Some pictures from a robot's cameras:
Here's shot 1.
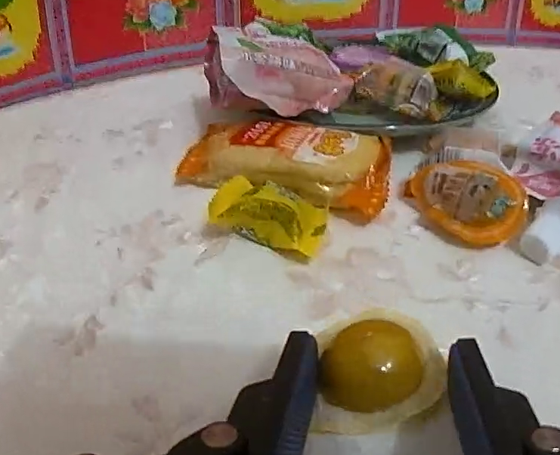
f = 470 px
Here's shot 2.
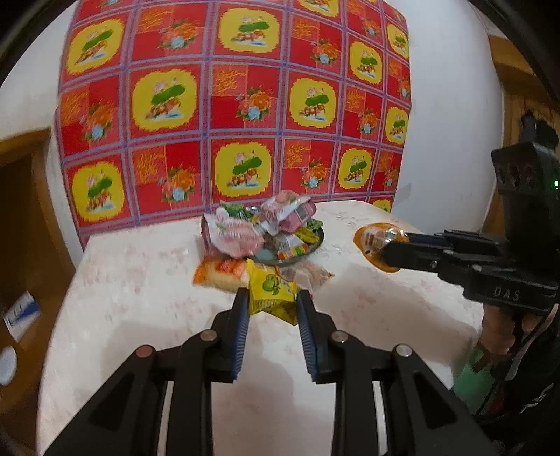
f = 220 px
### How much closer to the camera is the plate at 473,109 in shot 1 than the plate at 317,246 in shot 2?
4 cm

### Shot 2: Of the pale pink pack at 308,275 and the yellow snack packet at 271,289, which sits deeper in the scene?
the pale pink pack

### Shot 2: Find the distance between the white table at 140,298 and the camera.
20 cm

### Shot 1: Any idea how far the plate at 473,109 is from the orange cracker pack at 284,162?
13 cm

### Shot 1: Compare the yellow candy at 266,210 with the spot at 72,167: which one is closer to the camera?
the yellow candy at 266,210

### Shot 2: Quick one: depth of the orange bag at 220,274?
22 cm

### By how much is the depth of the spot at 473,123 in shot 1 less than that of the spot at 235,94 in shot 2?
6 cm

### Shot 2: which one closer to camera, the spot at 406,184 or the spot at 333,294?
the spot at 333,294

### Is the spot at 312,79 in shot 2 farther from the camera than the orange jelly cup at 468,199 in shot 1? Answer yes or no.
yes

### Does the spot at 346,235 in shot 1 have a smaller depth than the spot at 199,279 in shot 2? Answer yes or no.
yes

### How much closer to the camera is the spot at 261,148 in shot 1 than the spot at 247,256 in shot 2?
6 cm

